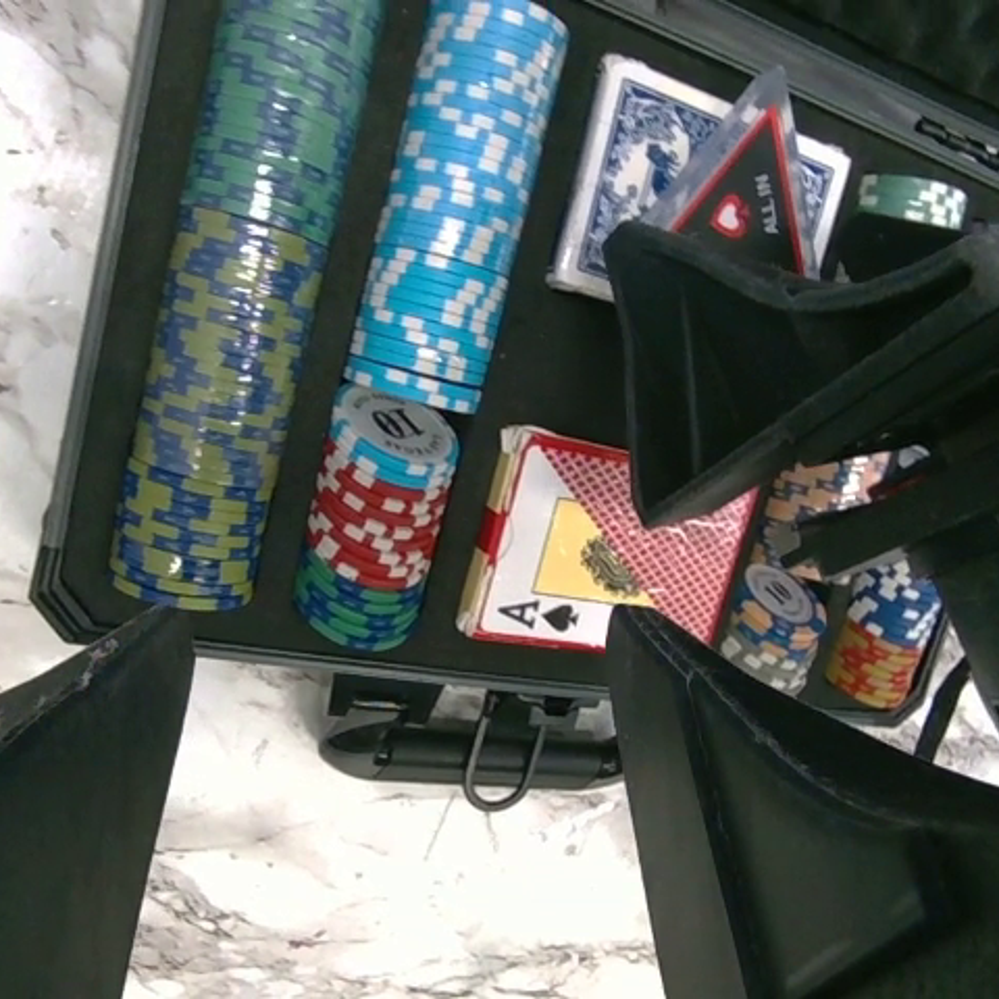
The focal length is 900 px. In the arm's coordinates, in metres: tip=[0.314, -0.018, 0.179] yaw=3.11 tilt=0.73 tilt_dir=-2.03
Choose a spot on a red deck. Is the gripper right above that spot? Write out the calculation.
Red deck: pixel (598, 573)
Going straight down, the gripper lands at: (276, 495)
Gap right in the image ≈ 0.099 m
Gap up in the image ≈ -0.030 m
Image right, in the arm's axes = (cos(yaw), sin(yaw)) = (cos(3.11), sin(3.11)) = (-1.000, 0.032)
Image up, in the arm's axes = (-sin(yaw), cos(yaw)) = (-0.032, -1.000)
Move = gap right * image right + gap up * image up = 0.099 * (-1.000, 0.032) + (-0.030) * (-0.032, -1.000) = (-0.098, 0.033) m
New position = tip + move = (0.314, -0.018) + (-0.098, 0.033) = (0.216, 0.015) m
Distance to move = sqrt((-0.098)^2 + 0.033^2) = 0.103 m
Lined up (within 0.02 m)? 0.103 >= 0.02, so no
